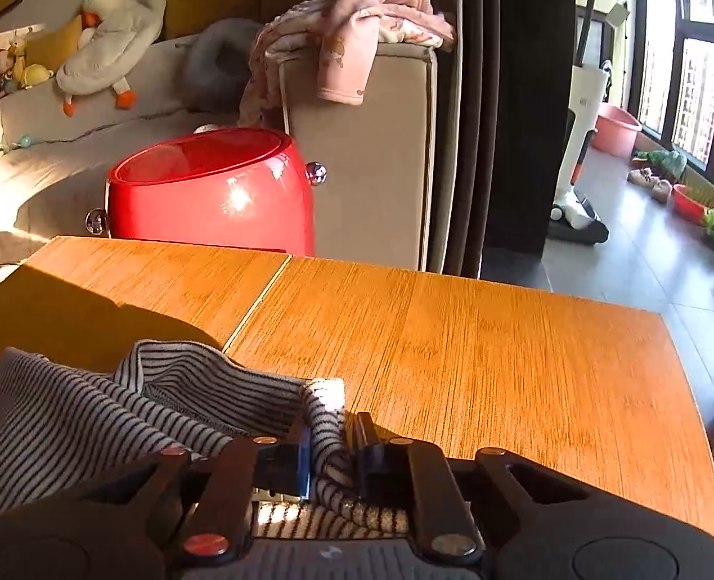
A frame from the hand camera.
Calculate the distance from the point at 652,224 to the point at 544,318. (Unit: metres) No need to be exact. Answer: 1.93 m.
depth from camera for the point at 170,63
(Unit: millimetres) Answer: 1131 mm.
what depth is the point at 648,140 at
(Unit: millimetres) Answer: 2474 mm.
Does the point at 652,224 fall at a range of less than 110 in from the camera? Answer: Yes.
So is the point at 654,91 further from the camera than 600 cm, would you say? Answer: No.
